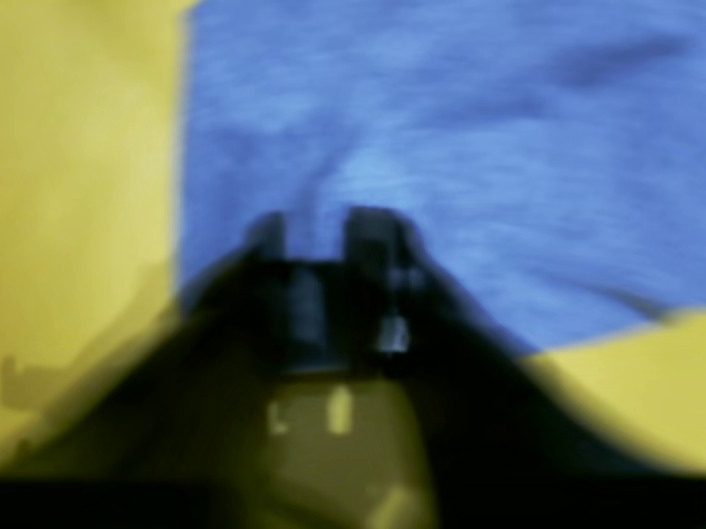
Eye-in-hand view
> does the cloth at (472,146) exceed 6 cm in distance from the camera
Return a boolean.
True
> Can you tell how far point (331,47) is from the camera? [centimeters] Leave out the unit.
12.7
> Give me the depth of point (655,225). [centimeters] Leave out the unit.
12.7
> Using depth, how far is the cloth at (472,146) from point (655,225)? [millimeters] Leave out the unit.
60
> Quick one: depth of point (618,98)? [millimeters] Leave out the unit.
131
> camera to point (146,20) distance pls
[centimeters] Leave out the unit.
12.5
